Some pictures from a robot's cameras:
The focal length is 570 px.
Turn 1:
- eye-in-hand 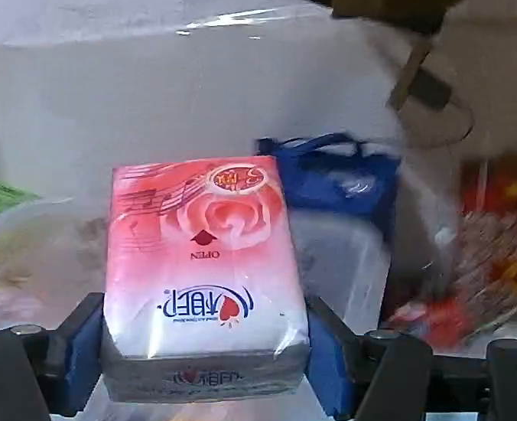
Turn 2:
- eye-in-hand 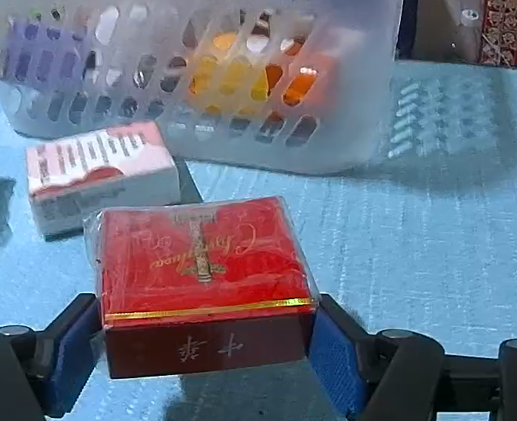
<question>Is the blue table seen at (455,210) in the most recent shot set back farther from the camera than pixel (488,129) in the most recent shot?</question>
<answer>no</answer>
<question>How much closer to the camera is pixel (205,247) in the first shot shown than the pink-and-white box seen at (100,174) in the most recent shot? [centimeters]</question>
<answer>11.0 cm</answer>
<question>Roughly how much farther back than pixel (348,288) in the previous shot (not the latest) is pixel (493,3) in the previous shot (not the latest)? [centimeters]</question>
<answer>around 49.0 cm</answer>
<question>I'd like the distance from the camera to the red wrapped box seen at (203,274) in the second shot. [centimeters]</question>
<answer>around 13.8 cm</answer>
